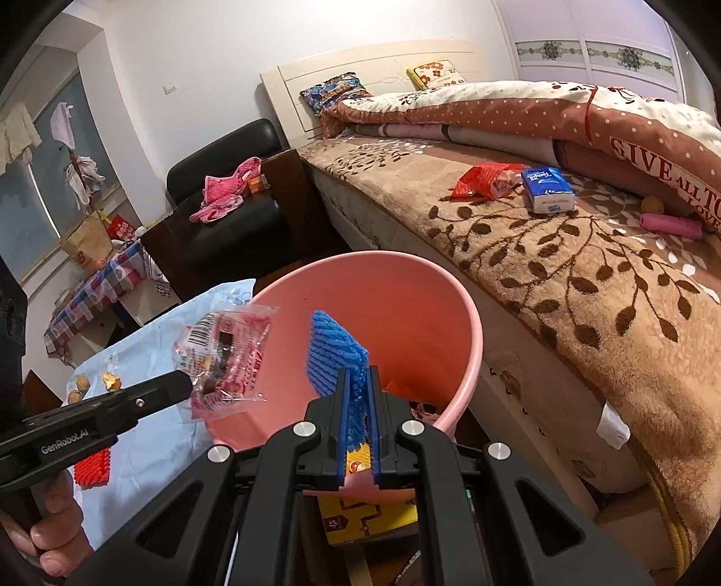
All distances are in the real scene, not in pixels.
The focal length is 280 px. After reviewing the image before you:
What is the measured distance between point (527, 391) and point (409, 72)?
6.858ft

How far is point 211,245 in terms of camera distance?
118.7cm

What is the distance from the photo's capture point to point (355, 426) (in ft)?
0.405

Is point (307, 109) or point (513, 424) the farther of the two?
point (307, 109)

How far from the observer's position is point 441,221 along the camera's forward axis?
338 mm

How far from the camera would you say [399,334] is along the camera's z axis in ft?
1.002

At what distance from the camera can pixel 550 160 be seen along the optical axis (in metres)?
0.323

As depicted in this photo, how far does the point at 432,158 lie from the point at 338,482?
58.1cm

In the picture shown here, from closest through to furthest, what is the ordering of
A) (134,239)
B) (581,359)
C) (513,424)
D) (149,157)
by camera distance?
(581,359)
(513,424)
(134,239)
(149,157)

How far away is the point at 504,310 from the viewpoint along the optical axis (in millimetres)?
256

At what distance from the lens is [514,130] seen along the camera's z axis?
0.345m

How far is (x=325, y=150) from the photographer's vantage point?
1.075 meters

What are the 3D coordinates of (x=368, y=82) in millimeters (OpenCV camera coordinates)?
(68, -1497, 1411)

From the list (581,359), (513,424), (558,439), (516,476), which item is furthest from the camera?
(513,424)

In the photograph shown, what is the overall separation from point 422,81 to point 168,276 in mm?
2006

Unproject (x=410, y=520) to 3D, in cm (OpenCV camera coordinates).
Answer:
(6.3, 26.3, 26.2)

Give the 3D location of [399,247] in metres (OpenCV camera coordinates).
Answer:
(0.080, -0.115, 0.535)

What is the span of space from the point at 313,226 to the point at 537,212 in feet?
3.876

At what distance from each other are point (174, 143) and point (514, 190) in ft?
6.710

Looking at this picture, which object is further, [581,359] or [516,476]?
[581,359]

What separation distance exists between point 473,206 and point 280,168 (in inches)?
42.09

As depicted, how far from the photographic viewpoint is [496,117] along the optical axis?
14.22 inches

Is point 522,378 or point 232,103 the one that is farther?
point 232,103
